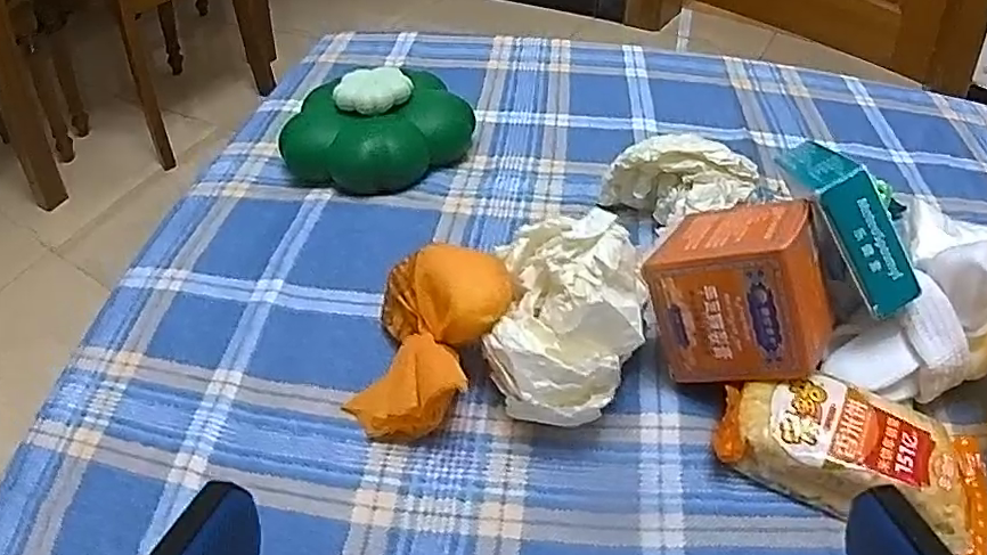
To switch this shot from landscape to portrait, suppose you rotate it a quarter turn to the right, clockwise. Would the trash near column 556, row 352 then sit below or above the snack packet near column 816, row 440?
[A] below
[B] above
B
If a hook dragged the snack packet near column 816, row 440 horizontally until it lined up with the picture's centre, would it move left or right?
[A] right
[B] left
B
